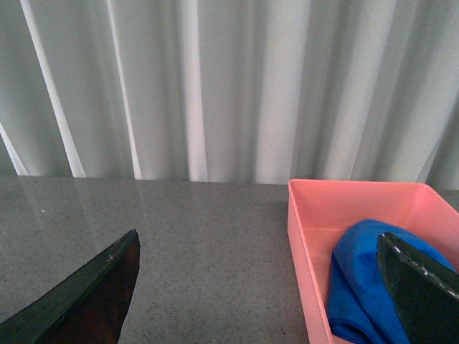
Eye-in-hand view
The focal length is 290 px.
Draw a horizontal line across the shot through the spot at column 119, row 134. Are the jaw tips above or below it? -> below
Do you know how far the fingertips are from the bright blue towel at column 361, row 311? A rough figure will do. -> 331 millimetres
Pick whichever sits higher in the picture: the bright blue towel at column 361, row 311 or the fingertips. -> the fingertips
